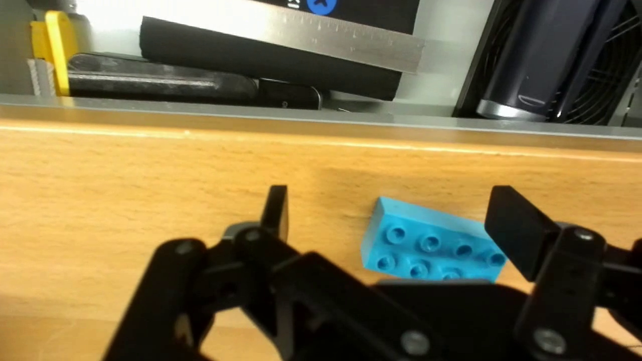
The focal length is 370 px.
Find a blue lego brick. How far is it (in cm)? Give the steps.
Location: (424, 243)
Opposite edges: (366, 230), (503, 266)
Apparent size = √((503 − 366)² + (266 − 230)²) = 142 px
Actual size ≈ 6.7 cm
Depth = focal length × actual size / apparent size = 370 × 6.7 / 142 = 17.5 cm
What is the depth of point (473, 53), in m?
0.314
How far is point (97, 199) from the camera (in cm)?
18.8
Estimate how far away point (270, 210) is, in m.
0.132
